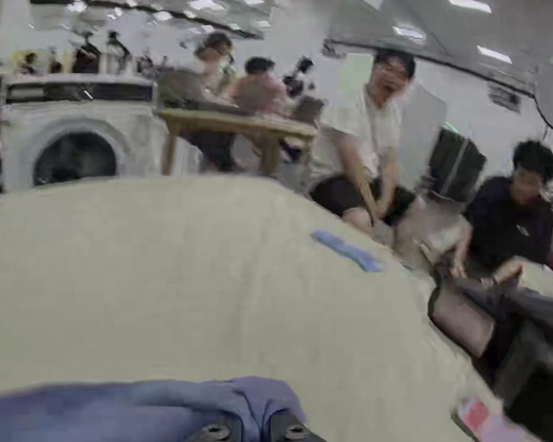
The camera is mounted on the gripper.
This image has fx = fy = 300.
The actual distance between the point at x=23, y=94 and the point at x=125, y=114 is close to three hundred ninety-eight millimetres.
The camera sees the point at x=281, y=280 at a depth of five hundred twenty-two millimetres.
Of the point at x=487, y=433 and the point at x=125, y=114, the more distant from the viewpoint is the point at x=125, y=114.
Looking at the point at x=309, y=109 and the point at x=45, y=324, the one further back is the point at x=309, y=109.
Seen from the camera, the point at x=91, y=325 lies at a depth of three hundred ten millimetres.
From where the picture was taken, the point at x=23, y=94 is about seven hundred forty-eight millimetres away.
